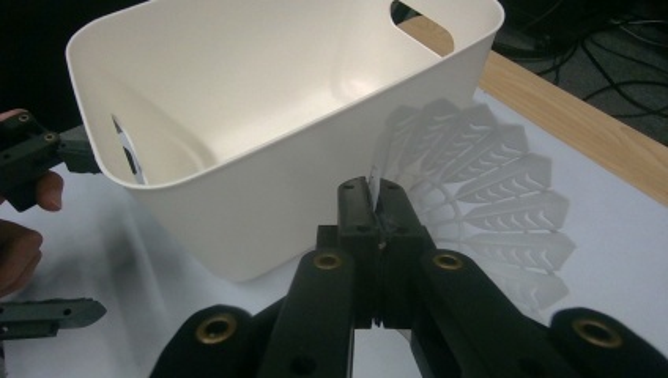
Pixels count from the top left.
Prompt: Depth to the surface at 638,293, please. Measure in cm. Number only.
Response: 25.4

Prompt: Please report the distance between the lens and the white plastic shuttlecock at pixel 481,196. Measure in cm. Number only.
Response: 16.3

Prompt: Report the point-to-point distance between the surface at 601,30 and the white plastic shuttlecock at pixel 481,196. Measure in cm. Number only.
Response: 184.6

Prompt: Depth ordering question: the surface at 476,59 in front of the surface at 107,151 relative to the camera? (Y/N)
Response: N.

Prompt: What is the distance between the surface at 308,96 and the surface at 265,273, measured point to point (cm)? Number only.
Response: 20.8

